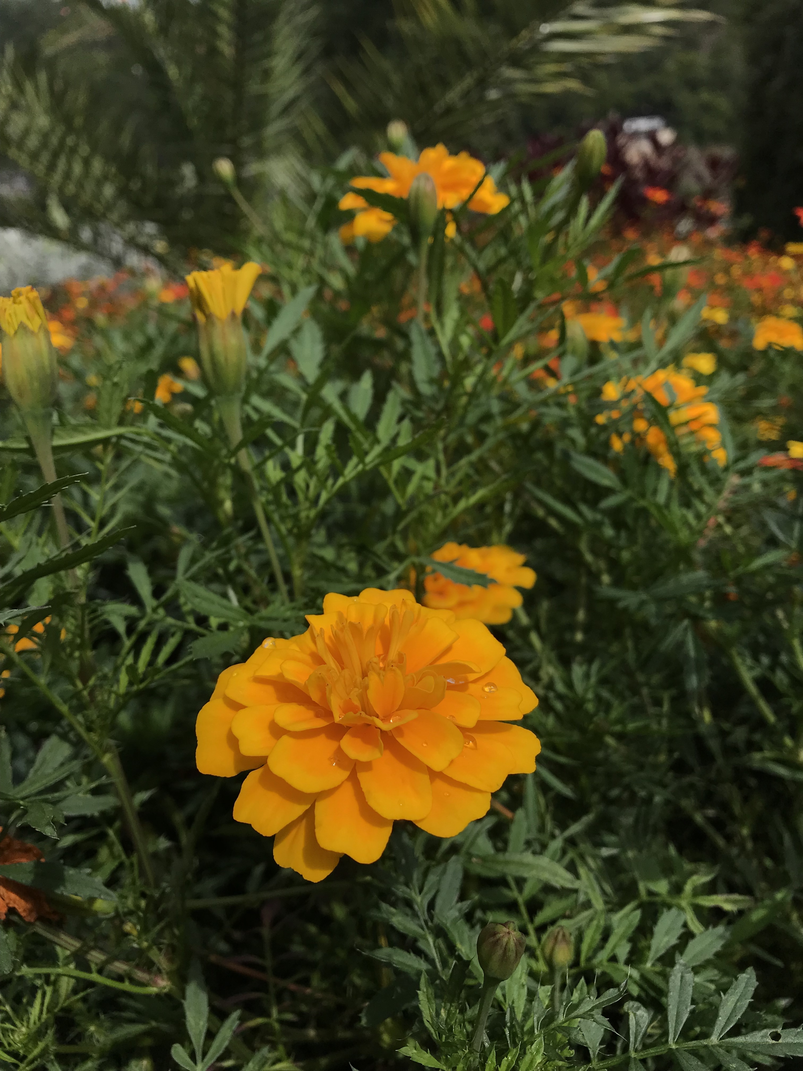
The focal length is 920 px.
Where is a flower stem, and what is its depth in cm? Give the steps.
Position in the image: (245, 466)
Opposite edges: (224, 397), (286, 601)
Apparent span = √((286 − 224)² + (601 − 397)²) = 213 px
Actual span ≈ 4.3 cm
Depth = focal length × actual span / apparent span = 920 × 4.3 / 213 = 18.6 cm
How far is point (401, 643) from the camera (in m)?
0.15
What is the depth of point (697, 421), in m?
0.26
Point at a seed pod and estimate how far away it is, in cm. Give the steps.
Position in the image: (423, 206)
Opposite edges: (422, 242), (423, 171)
Apparent span = √((423 − 422)² + (242 − 171)²) = 71 px
Actual span ≈ 1.6 cm
Depth = focal length × actual span / apparent span = 920 × 1.6 / 71 = 20.7 cm
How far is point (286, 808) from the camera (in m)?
0.14
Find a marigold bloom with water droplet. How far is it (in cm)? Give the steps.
Position in the image: (366, 729)
Opposite edges: (203, 771), (527, 688)
Apparent span = √((527 − 203)² + (771 − 688)²) = 334 px
Actual span ≈ 5.4 cm
Depth = focal length × actual span / apparent span = 920 × 5.4 / 334 = 14.9 cm
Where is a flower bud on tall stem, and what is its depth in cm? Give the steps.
Position in the image: (231, 367)
Opposite edges: (212, 271), (286, 599)
Apparent span = √((286 − 212)² + (599 − 271)²) = 336 px
Actual span ≈ 6.6 cm
Depth = focal length × actual span / apparent span = 920 × 6.6 / 336 = 18.1 cm
